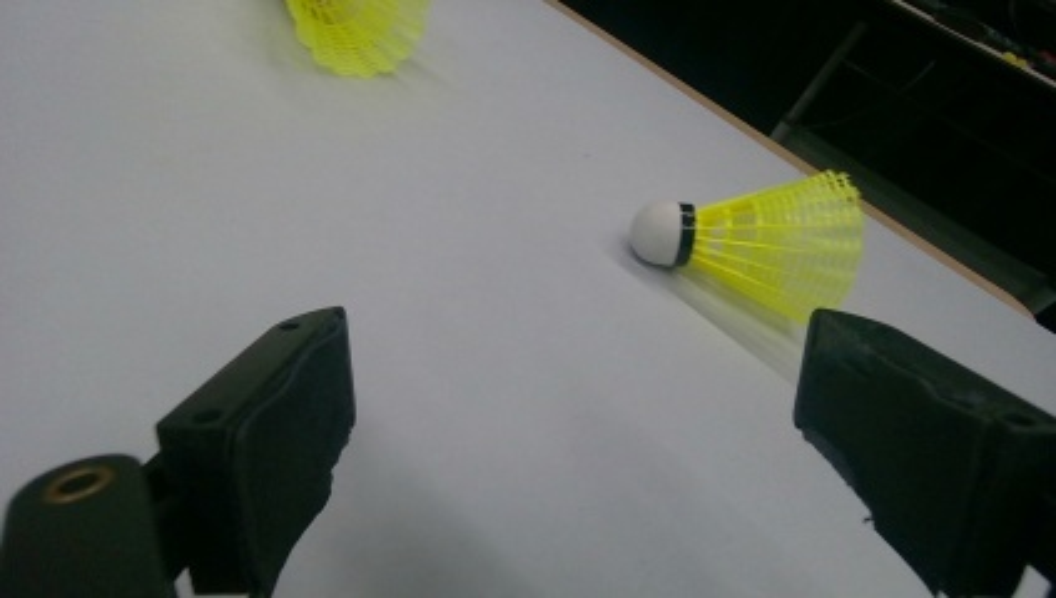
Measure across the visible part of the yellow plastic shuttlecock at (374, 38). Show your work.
Physical span: about 5.4 cm
Edge pixels: (300, 38), (417, 38)
Span in the image = 417 - 300 = 117 px
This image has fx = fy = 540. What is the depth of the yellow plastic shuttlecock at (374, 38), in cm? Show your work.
Distance from the camera = focal length * physical span / span in the image = 540 * 5.4 / 117 = 24.9 cm
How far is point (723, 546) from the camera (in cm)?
14.8
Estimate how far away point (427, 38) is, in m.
0.32
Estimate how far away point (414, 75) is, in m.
0.28
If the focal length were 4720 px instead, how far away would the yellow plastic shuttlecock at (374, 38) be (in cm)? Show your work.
Distance from the camera = focal length * physical span / span in the image = 4720 * 5.4 / 117 = 217.8 cm
